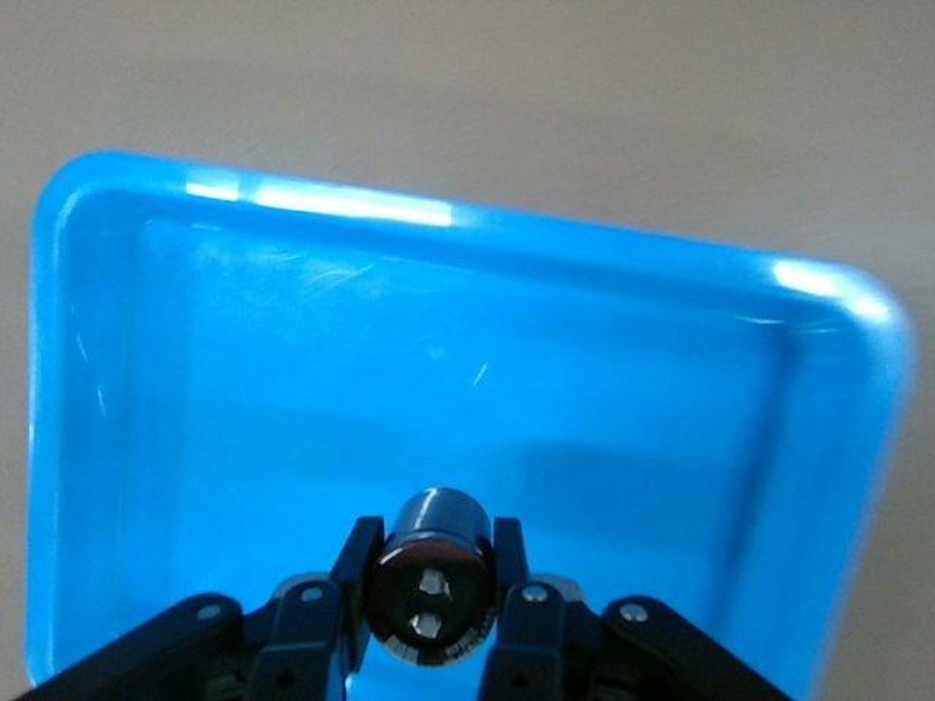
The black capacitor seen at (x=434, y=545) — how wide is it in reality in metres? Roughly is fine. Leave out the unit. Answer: 0.03
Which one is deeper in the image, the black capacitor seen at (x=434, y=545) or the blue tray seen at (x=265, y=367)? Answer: blue tray
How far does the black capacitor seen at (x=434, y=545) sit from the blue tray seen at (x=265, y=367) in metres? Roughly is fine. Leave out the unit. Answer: 0.15
